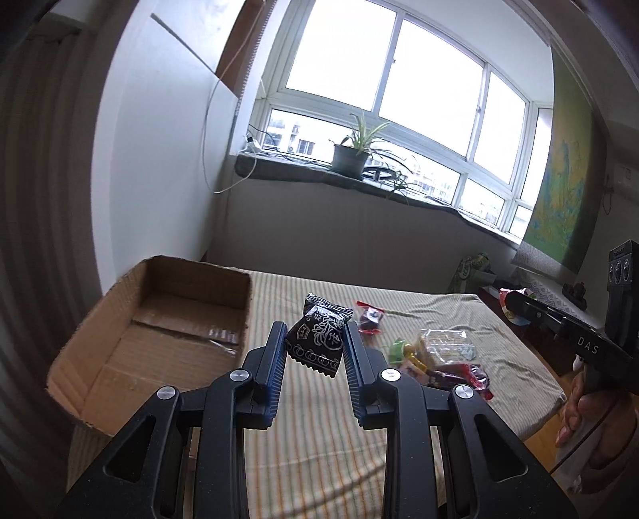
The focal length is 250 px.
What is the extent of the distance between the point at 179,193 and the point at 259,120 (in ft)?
3.67

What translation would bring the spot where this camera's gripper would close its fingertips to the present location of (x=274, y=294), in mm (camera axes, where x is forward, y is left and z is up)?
(277, 69, -13)

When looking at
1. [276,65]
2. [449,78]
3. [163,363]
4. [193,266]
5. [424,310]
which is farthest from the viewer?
[449,78]

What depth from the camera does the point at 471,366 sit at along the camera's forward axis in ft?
0.91

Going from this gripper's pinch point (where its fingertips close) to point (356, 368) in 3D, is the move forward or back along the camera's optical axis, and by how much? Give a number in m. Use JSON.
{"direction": "back", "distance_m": 0.046}

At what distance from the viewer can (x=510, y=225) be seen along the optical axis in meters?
1.80

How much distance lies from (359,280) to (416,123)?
4.219 feet

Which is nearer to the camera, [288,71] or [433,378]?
[433,378]

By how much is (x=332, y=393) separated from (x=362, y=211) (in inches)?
27.73

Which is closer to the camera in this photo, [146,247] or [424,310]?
[146,247]

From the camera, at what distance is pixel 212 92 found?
0.39 metres

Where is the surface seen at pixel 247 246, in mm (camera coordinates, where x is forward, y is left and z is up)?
(853, 242, 70)

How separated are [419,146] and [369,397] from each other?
5.943 feet

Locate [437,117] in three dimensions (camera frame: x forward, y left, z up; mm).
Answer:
(1414, -908, 1095)

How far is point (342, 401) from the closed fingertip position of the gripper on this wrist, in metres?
0.17

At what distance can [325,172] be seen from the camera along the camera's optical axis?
2.569 feet

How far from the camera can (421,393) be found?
66mm

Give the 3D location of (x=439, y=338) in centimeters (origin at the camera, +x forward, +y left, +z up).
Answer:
(33.6, -19.4, -11.3)

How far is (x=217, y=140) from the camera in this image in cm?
56.9

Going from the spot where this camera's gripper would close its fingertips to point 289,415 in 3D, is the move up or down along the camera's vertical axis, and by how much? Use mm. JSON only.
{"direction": "down", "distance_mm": 115}

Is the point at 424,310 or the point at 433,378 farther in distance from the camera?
the point at 424,310

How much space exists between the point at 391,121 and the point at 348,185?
1010mm

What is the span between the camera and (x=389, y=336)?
1.246 feet

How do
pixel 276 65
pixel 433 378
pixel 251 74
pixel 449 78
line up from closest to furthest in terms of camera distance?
pixel 433 378, pixel 251 74, pixel 276 65, pixel 449 78

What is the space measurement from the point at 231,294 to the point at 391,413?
30.3cm

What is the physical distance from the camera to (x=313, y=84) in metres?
1.24

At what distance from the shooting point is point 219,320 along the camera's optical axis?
30.9cm
